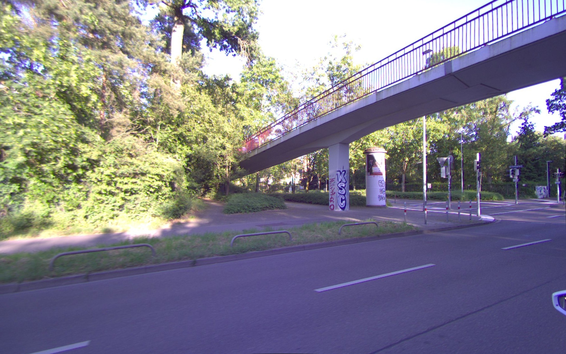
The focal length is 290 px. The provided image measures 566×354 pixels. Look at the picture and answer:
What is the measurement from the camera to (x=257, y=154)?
77.9 feet

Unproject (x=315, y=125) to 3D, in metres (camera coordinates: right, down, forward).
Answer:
(1.74, -2.92, 16.58)

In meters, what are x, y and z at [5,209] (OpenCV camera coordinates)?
(-9.18, 0.97, 9.53)

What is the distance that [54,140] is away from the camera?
10.2m

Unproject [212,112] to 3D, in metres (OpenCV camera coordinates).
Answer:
(-4.56, -3.96, 18.10)

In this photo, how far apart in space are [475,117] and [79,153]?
46774mm

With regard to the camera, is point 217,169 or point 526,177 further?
point 526,177

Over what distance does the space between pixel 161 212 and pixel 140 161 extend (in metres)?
2.20

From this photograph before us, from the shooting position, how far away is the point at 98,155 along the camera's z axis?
1044 centimetres

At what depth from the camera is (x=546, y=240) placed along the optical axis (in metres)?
8.23

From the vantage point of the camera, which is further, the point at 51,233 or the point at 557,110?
the point at 557,110

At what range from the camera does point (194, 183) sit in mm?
18529

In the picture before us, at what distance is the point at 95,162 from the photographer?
34.9 feet

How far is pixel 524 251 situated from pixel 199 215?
475 inches

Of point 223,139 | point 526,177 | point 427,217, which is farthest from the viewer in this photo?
point 526,177

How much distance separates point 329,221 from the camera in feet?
35.8

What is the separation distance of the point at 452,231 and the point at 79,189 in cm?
1350

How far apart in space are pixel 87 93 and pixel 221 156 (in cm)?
1638

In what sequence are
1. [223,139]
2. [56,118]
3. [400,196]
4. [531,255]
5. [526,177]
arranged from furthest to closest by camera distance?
[526,177] → [400,196] → [223,139] → [56,118] → [531,255]

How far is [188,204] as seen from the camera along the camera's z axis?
1567cm

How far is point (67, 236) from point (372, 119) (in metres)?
13.1

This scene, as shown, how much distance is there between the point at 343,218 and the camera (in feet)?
37.7

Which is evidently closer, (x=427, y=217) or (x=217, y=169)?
(x=427, y=217)
